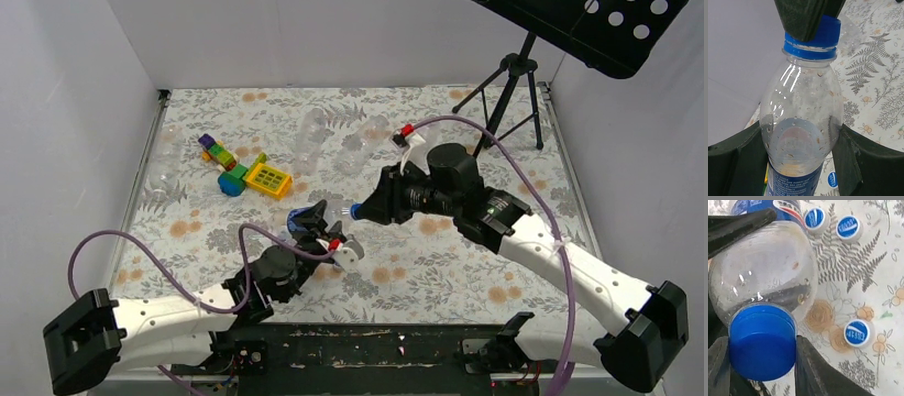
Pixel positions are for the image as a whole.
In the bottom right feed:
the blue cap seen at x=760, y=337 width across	1.1 inches
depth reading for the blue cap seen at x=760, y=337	5.3 inches
